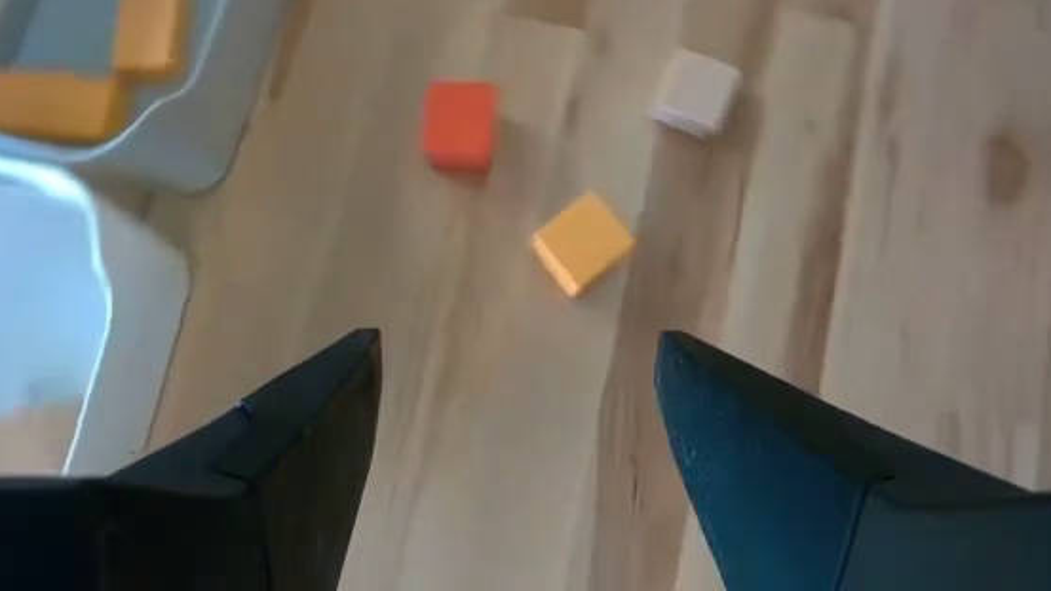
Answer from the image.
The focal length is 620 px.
How wide must the gripper open to fit around the pale cube at column 696, row 92?
A. 0.06 meters
B. 0.01 meters
C. 0.02 meters
D. 0.03 meters
D
How long would a straight line from the pale cube at column 696, row 92 to the red cube at column 460, row 122 be?
A. 0.11 meters
B. 0.17 meters
A
Find the depth of the orange cube at column 582, row 242.
A. 0.16 meters
B. 0.25 meters
B
What's the actual width across the orange cube at column 582, row 242?
A. 0.04 meters
B. 0.05 meters
A
What's the range from the camera to the red cube at column 460, row 122?
A. 0.07 meters
B. 0.14 meters
C. 0.49 meters
D. 0.26 meters
D
